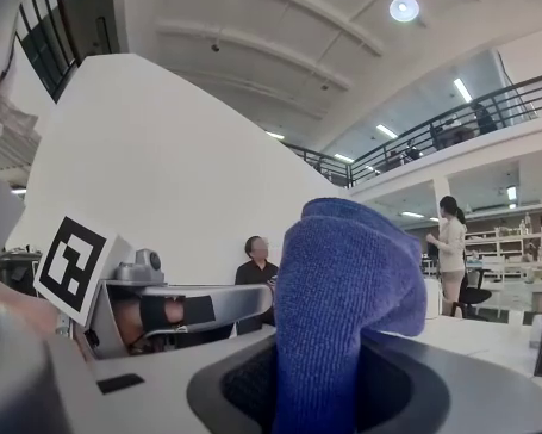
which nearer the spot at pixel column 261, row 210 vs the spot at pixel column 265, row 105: the spot at pixel column 261, row 210
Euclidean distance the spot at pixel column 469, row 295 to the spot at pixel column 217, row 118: 12.0 feet
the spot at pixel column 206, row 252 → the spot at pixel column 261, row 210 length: 2.3 feet
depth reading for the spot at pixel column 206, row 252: 5.6 feet
